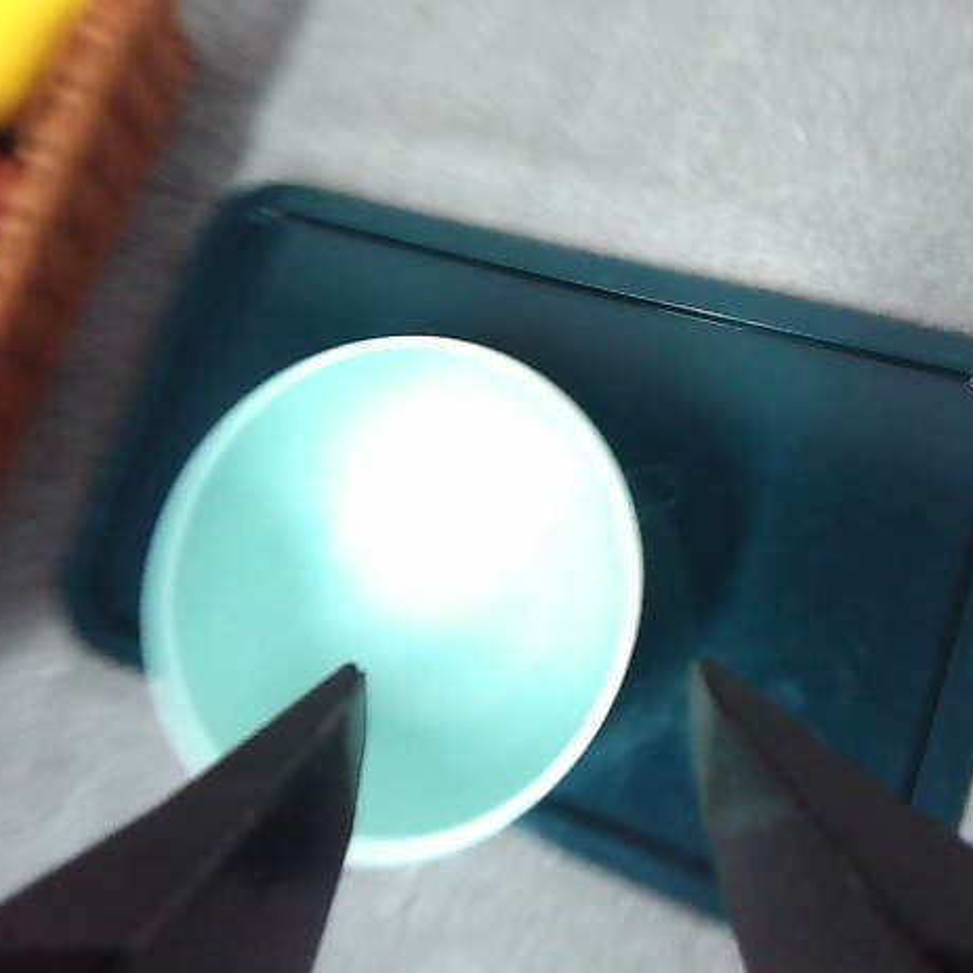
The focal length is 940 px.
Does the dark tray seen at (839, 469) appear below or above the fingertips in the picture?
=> above
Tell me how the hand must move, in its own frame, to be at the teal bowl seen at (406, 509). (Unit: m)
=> left 0.035 m, down 0.042 m and forward 0.154 m
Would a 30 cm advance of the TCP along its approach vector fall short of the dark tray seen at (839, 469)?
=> no
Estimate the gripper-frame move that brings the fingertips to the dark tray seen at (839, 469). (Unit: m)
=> right 0.085 m, down 0.022 m and forward 0.136 m
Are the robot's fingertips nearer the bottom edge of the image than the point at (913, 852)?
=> no
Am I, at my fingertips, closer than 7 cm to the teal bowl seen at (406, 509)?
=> no
